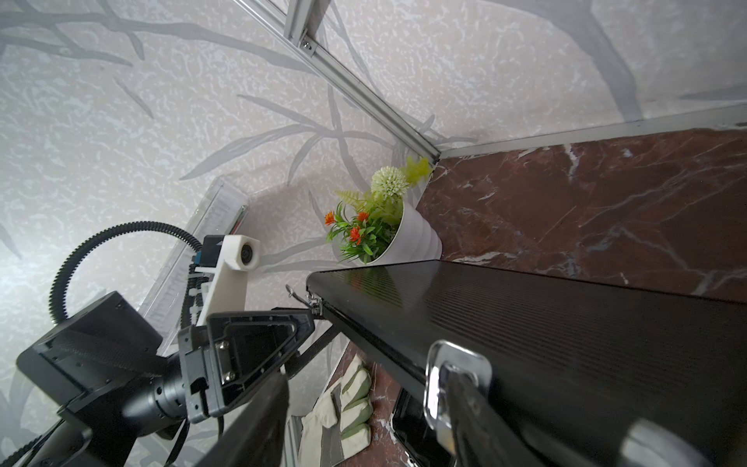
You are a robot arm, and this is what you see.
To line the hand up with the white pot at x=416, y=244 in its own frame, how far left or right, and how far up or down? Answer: Right by 8.1 centimeters, then down by 11.7 centimeters.
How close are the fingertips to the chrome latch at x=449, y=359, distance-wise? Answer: About 3.2 centimeters.
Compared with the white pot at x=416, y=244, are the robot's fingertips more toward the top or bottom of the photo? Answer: Bottom.
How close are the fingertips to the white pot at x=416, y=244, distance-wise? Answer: About 34.9 centimeters.
